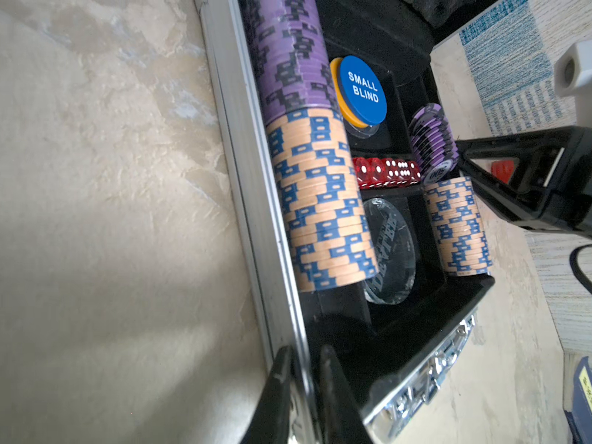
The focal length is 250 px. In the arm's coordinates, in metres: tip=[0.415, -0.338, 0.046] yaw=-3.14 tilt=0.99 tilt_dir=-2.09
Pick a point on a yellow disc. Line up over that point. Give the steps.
Yellow disc: at (337, 62)
Going straight down, the gripper lands at: (309, 356)
Error right in the image ≈ 0.024 m
Error up in the image ≈ 0.161 m
Image right, in the arm's axes = (cos(yaw), sin(yaw)) = (cos(-3.14), sin(-3.14)) = (-1.000, -0.002)
Image up, in the arm's axes = (-sin(yaw), cos(yaw)) = (0.002, -1.000)
Move = error right × image right + error up × image up = 0.024 × (-1.000, -0.002) + 0.161 × (0.002, -1.000) = (-0.024, -0.161) m
New position = tip + move = (0.415, -0.338) + (-0.024, -0.161) = (0.391, -0.499) m
Distance to move = √((-0.024)² + (-0.161)²) = 0.163 m
Lined up before moving (within 0.02 m)? 0.163 ≥ 0.02, so no
